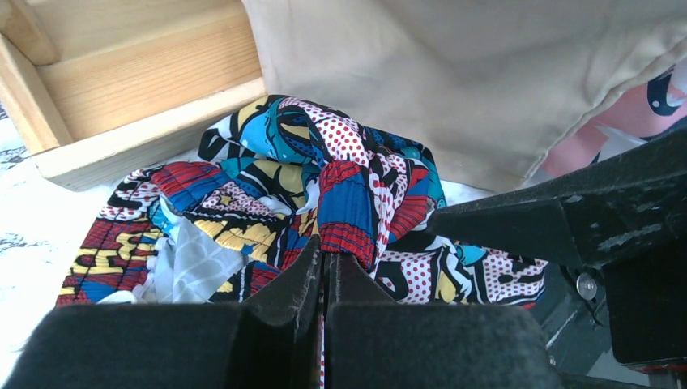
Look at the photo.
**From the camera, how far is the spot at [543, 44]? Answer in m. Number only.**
0.236

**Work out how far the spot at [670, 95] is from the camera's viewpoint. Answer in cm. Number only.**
24.7

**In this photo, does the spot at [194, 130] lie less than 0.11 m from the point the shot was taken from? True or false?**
false

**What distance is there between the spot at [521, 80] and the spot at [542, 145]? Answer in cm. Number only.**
5.7

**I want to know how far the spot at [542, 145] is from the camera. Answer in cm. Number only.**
28.6

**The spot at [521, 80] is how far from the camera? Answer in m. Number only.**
0.267

